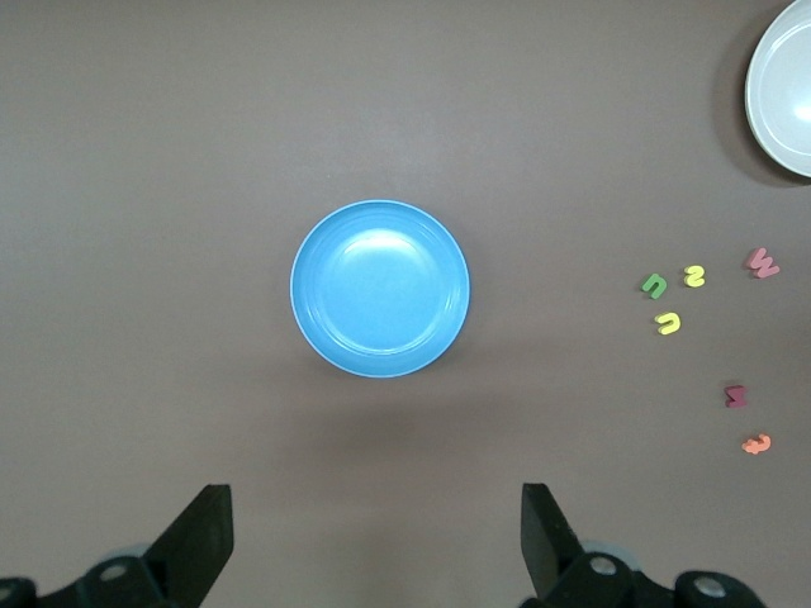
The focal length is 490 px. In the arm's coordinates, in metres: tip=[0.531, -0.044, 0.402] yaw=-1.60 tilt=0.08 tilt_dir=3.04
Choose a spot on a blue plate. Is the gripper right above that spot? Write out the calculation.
Blue plate: pixel (378, 279)
Where the gripper would land: (402, 305)
Error right in the picture ≈ -0.027 m
Error up in the picture ≈ 0.030 m
Picture right, in the arm's axes = (cos(yaw), sin(yaw)) = (cos(-1.60), sin(-1.60)) = (-0.029, -1.000)
Picture up, in the arm's axes = (-sin(yaw), cos(yaw)) = (1.000, -0.029)
Move = error right * picture right + error up * picture up = -0.027 * (-0.029, -1.000) + 0.030 * (1.000, -0.029) = (0.031, 0.026) m
Goal = tip + move = (0.531, -0.044) + (0.031, 0.026) = (0.562, -0.018) m
Distance to move = sqrt(0.031^2 + 0.026^2) = 0.040 m
Lined up (within 0.02 m)? 0.040 >= 0.02, so no
